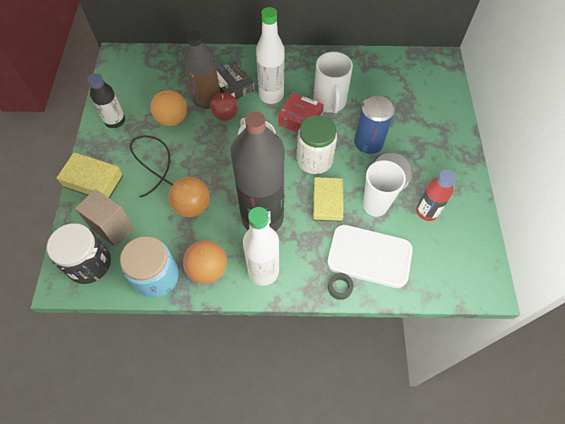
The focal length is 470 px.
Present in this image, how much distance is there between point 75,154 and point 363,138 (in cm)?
61.0

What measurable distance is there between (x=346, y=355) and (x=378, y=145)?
3.047 feet

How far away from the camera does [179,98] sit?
3.404 feet

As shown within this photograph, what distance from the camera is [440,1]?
1.084 metres

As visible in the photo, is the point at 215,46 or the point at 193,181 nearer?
the point at 193,181

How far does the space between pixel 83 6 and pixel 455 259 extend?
39.69 inches

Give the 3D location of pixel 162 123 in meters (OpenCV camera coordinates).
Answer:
(-0.268, -0.197, 1.049)

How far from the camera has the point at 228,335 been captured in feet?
5.612

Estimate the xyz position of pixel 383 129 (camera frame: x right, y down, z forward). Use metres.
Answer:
(0.208, -0.169, 0.969)

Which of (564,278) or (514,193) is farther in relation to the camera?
(514,193)

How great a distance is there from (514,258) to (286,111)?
0.558m

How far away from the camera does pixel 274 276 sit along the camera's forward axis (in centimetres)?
88.6

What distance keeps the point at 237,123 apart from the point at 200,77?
132mm

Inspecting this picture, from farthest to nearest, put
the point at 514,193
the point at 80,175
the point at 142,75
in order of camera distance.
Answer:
the point at 142,75, the point at 80,175, the point at 514,193

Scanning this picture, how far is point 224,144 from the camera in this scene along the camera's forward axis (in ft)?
3.466

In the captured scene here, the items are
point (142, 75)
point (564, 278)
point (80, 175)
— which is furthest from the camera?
point (142, 75)

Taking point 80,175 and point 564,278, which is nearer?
point 564,278

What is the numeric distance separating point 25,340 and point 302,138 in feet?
4.511

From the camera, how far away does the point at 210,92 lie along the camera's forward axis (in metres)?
1.060

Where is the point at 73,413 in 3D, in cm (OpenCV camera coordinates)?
(-70.4, 67.6, 158.8)

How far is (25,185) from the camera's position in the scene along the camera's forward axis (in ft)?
6.576

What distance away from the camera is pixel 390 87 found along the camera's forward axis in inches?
44.74

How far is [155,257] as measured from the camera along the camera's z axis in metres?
0.820
